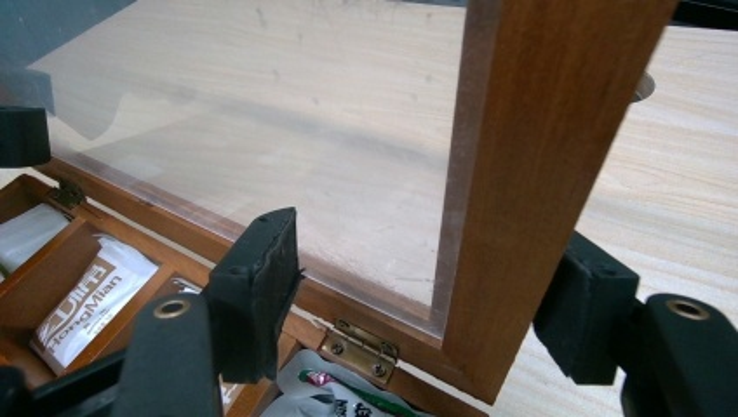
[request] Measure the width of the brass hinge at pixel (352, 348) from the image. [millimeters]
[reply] ~12 millimeters
